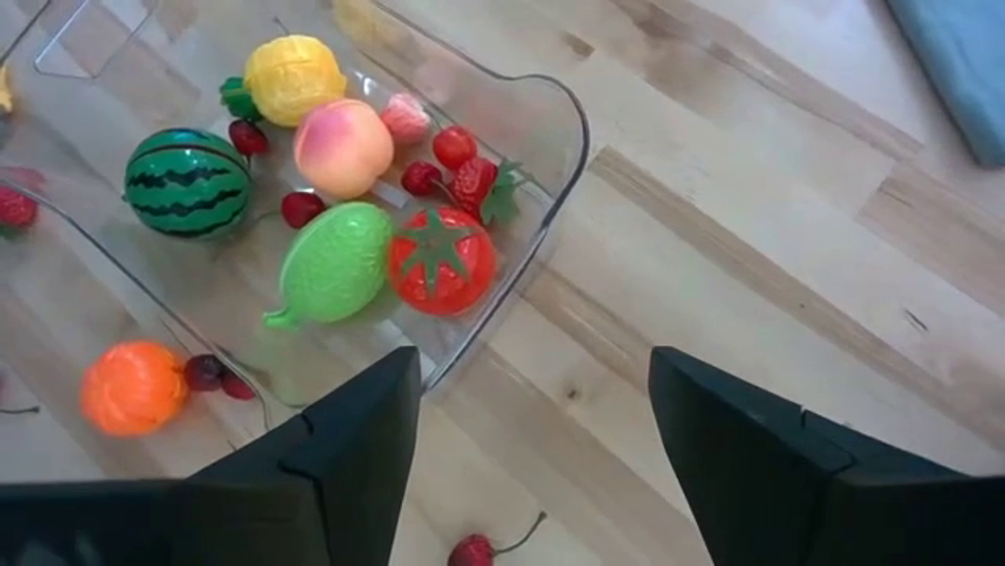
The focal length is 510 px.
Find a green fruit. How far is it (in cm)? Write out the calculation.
Position in the image: (333, 275)
Edges: (316, 322), (359, 203)
Size in the image = √((359 − 316)² + (322 − 203)²) = 127 px
True size ≈ 6.5 cm
Depth = focal length × true size / size in the image = 510 × 6.5 / 127 = 26.1 cm
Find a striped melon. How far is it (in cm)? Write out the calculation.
Position in the image: (186, 172)
Edges: (188, 129), (188, 238)
Size in the image = 238 − 129 = 109 px
True size ≈ 5.8 cm
Depth = focal length × true size / size in the image = 510 × 5.8 / 109 = 27.1 cm
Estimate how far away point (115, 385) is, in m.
0.27
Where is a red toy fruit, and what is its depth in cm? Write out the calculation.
Position in the image: (456, 147)
Edges: (438, 158), (470, 135)
Size in the image = √((470 − 438)² + (158 − 135)²) = 39 px
True size ≈ 2.2 cm
Depth = focal length × true size / size in the image = 510 × 2.2 / 39 = 28.8 cm
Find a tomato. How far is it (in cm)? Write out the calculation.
Position in the image: (442, 244)
Edges: (405, 299), (479, 225)
Size in the image = √((479 − 405)² + (299 − 225)²) = 105 px
True size ≈ 5.1 cm
Depth = focal length × true size / size in the image = 510 × 5.1 / 105 = 24.8 cm
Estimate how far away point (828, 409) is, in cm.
25.3
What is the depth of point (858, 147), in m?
0.28
